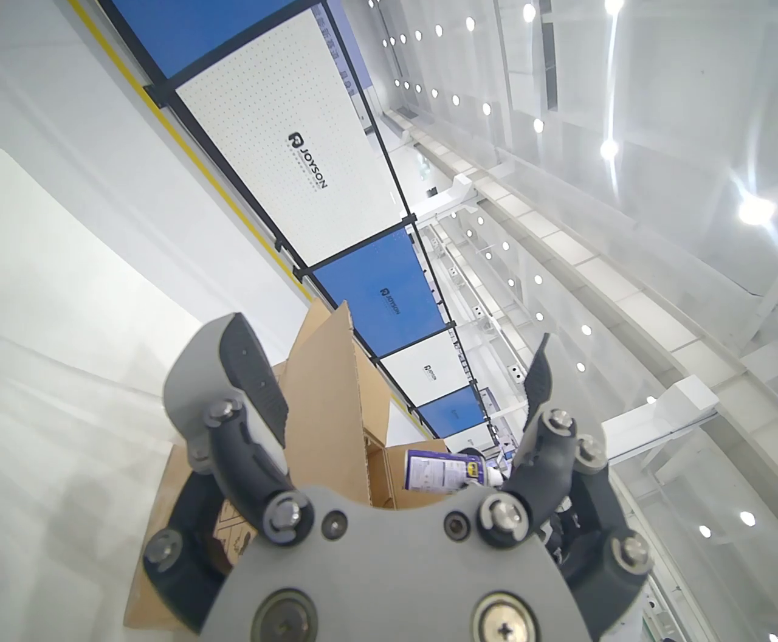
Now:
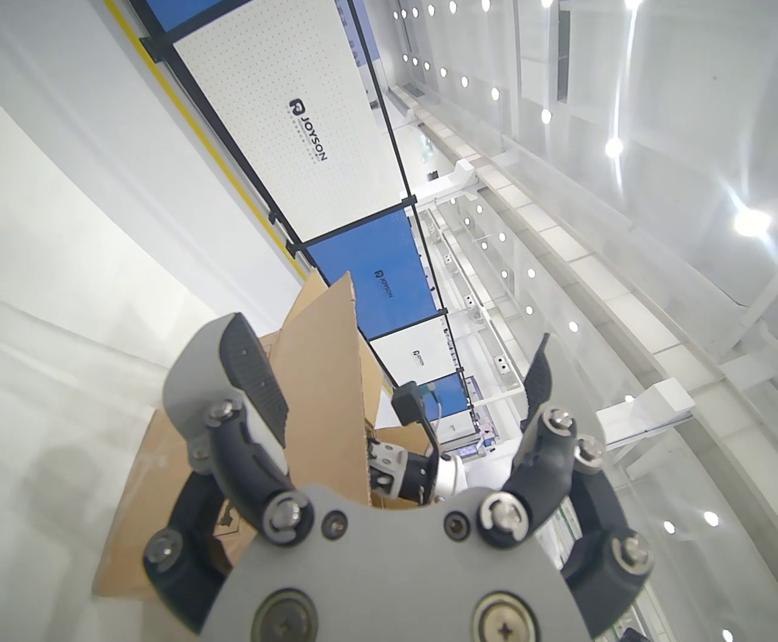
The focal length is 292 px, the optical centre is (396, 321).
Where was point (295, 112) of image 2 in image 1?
[294, 144]
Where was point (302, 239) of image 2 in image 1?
[308, 264]
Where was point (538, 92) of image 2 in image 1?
[529, 103]
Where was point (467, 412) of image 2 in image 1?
[484, 425]
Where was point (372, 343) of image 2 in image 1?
[382, 360]
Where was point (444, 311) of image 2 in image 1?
[452, 324]
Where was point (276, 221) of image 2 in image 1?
[282, 249]
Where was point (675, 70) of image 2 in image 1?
[663, 68]
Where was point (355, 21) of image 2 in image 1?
[344, 53]
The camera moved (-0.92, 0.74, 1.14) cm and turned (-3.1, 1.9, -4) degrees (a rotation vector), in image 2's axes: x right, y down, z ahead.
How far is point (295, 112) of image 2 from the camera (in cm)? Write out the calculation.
In image 1: (294, 144)
Lens distortion: too large to triangulate
Depth ≈ 179.8 cm
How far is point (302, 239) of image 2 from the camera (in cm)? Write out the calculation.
In image 1: (308, 264)
Lens distortion: small
Corrected for the turn = (308, 264) rotated by (3.1, -1.9, 4) degrees = (301, 240)
Parallax in x = 301 - 302 = -1 px, too small to triangulate
Depth ≈ 244.1 cm
